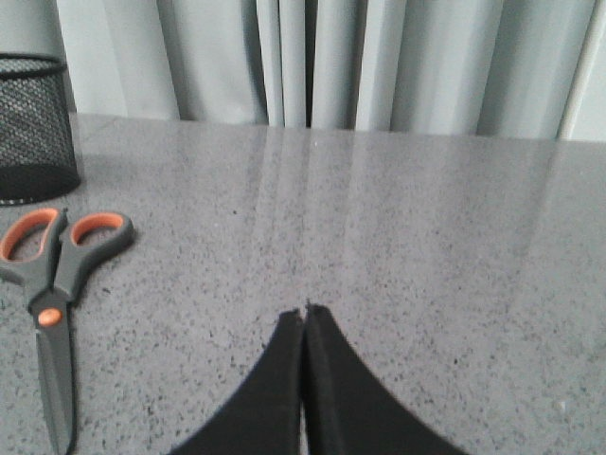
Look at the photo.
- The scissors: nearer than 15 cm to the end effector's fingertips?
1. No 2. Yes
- 1.
